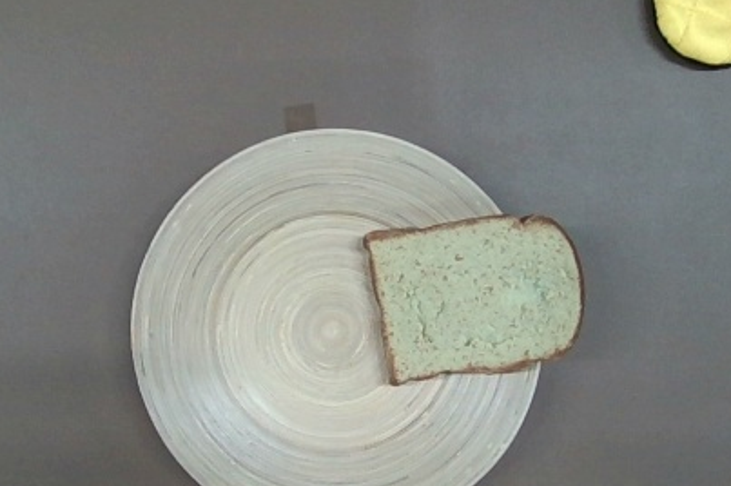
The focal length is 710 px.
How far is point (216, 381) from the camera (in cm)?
54.3
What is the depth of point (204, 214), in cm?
51.6
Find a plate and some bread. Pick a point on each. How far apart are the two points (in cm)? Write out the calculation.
Plate: at (269, 398), depth ~ 54.7 cm
Bread: at (479, 294), depth ~ 48.8 cm
Gap across the image ~ 16.7 cm
Depth gap = 54.7 - 48.8 = 5.9 cm
Total distance = sqrt(gap across the image**2 + depth gap**2) = sqrt(16.7**2 + 5.9**2) = 17.7 cm
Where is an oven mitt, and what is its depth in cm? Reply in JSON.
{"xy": [704, 11], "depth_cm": 49.1}
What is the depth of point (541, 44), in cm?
51.7
